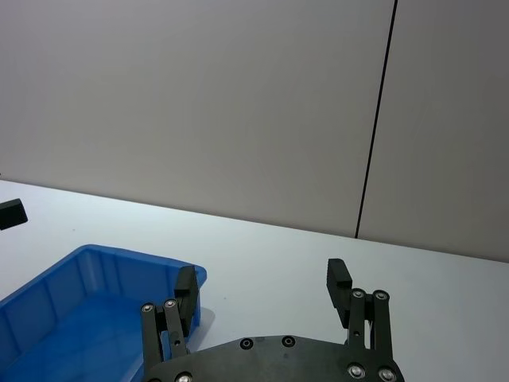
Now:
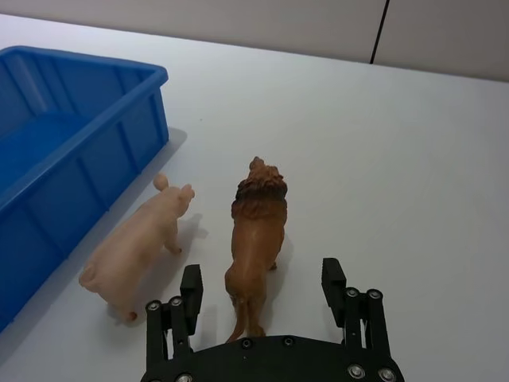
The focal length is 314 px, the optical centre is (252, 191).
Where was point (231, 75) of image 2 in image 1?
[244, 251]
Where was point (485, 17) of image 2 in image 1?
[434, 210]
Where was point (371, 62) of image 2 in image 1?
[356, 236]
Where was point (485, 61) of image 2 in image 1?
[443, 238]
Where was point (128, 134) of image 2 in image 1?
hidden
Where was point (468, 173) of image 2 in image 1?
[448, 349]
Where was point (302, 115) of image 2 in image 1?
[307, 292]
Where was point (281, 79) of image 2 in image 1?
[286, 254]
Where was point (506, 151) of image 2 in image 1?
[474, 326]
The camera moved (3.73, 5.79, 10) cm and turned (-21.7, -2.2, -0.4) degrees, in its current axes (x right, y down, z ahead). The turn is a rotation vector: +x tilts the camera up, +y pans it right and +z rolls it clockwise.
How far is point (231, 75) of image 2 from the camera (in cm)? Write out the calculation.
In image 1: (244, 251)
Lens distortion: small
Without the rotation = (244, 251) rotated by (21.7, 2.2, 0.4) degrees = (256, 131)
Disparity in y = 131 - 75 = 56 px
Pixels from centre = 131 - 191 = -60 px
Depth = (focal length * move down - pixels from centre * move ahead) / disparity = (314 * 5.79 - (-60) * 10) / 56 = (1818.06 - (-600)) / 56 = 2418.06 / 56 = 43.2 cm
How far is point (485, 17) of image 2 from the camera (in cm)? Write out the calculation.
In image 1: (434, 210)
Lens distortion: small
Without the rotation = (434, 210) rotated by (21.7, 2.2, 0.4) degrees = (461, 88)
Disparity in y = 88 - 17 = 71 px
Pixels from centre = 88 - 191 = -103 px
Depth = (focal length * move down - pixels from centre * move ahead) / disparity = (314 * 5.79 - (-103) * 10) / 71 = (1818.06 - (-1030)) / 71 = 2848.06 / 71 = 40.1 cm
